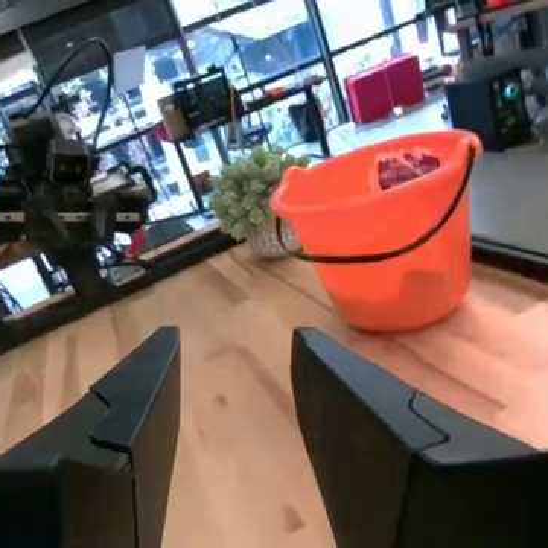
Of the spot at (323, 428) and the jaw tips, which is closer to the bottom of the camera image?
the spot at (323, 428)

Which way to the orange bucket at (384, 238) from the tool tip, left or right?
right

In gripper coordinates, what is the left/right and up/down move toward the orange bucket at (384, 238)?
right by 118 millimetres and down by 46 millimetres

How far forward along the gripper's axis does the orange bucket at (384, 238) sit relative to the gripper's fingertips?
240 millimetres

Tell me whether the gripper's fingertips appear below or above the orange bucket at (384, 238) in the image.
below

